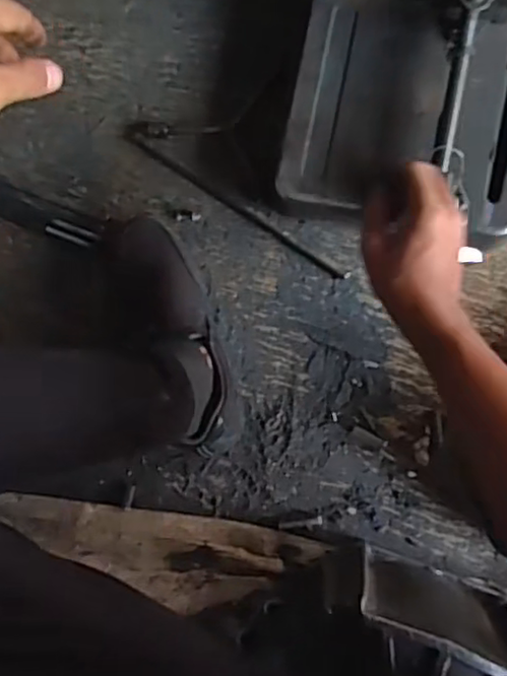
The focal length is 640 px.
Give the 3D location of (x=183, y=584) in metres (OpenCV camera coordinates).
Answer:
(-0.077, 0.271, 0.707)

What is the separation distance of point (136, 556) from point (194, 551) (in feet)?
0.21

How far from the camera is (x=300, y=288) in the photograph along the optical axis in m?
0.72

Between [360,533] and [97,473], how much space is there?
11.91 inches

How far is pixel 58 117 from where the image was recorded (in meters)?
0.76

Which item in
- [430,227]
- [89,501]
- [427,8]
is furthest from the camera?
[89,501]

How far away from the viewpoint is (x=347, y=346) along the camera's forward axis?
0.71 meters

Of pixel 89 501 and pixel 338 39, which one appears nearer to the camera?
pixel 338 39

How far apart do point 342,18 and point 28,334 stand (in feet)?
1.61

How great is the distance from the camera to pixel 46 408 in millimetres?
611

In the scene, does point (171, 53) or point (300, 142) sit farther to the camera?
point (171, 53)

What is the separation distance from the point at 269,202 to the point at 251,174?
0.04m

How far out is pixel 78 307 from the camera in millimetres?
736

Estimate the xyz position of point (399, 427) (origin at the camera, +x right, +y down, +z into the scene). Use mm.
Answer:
(159, 98, 692)

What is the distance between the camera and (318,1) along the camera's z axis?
0.66 m

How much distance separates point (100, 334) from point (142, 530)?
223 mm

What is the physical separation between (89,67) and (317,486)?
21.82 inches

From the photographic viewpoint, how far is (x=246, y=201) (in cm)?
72.7

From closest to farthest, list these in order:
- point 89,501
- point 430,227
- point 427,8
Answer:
point 430,227 < point 427,8 < point 89,501

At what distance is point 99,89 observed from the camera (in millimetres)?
758

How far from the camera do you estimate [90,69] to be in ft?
2.49

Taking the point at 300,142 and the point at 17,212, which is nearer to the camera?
the point at 300,142

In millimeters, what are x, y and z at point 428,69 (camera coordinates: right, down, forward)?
(177, -272, 641)
